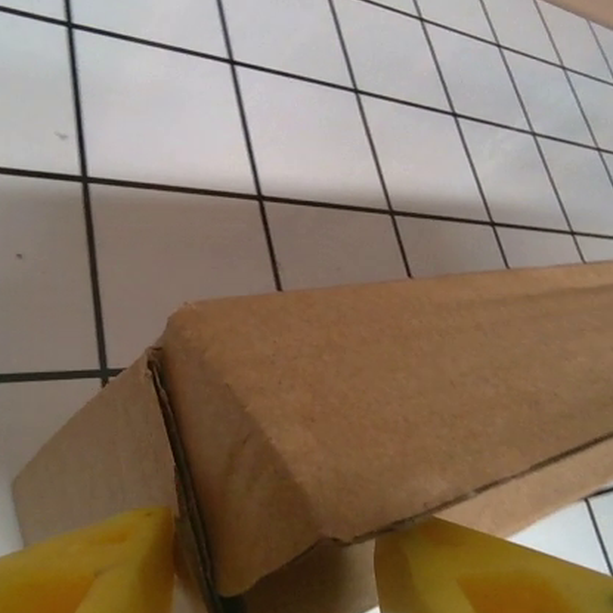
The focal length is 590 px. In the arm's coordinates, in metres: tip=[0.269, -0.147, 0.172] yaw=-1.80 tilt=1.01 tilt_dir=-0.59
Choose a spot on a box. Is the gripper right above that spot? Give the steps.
Box: at (433, 393)
Where the gripper would land: (276, 535)
Gap right in the picture ≈ 0.021 m
Gap up in the picture ≈ 0.022 m
Picture right, in the arm's axes = (cos(yaw), sin(yaw)) = (cos(-1.80), sin(-1.80)) = (-0.227, -0.974)
Picture up, in the arm's axes = (-sin(yaw), cos(yaw)) = (0.974, -0.227)
Move = gap right * picture right + gap up * picture up = 0.021 * (-0.227, -0.974) + 0.022 * (0.974, -0.227) = (0.017, -0.025) m
Target = tip + move = (0.269, -0.147) + (0.017, -0.025) = (0.286, -0.172) m
Distance to move = sqrt(0.017^2 + (-0.025)^2) = 0.030 m
Lined up (within 0.02 m)? 0.030 >= 0.02, so no
